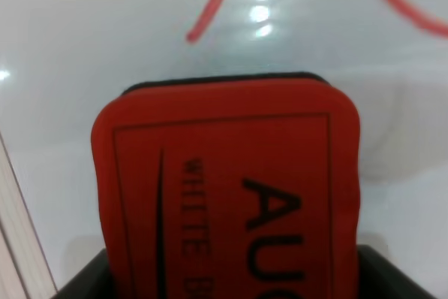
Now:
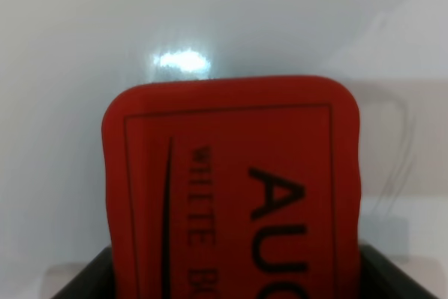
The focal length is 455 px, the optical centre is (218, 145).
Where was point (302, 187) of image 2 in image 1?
moved
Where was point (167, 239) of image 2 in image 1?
moved
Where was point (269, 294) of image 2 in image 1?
moved
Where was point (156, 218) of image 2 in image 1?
moved
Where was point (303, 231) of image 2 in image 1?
moved
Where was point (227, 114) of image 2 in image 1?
moved
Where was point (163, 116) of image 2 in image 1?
moved
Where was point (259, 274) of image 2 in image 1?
moved
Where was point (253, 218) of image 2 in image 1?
moved
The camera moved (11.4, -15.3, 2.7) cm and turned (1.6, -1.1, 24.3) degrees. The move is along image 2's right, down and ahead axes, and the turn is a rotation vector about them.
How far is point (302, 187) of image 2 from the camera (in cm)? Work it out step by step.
Match in image 1: it moved, so can't triangulate
Depth ≈ 8.8 cm
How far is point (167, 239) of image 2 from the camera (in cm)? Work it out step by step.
Match in image 1: it moved, so can't triangulate
Depth ≈ 8.9 cm
